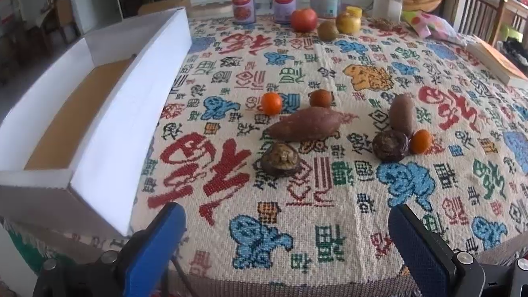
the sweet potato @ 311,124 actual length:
9 cm
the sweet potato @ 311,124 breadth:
4 cm
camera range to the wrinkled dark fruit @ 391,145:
27 cm
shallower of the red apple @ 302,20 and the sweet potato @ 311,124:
the sweet potato
